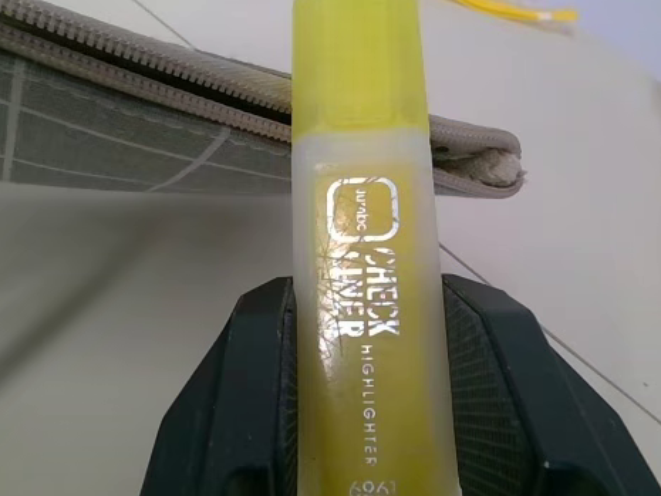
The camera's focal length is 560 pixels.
distance from camera to the highlighter @ (367, 290)? Roughly is fine.
87 mm.
distance from camera to point (327, 233)? Roughly is fine.
91 mm.
distance from camera to point (307, 410)? Roughly is fine.
82 mm.
distance from camera to point (9, 145)? Roughly is fine.
115 mm.
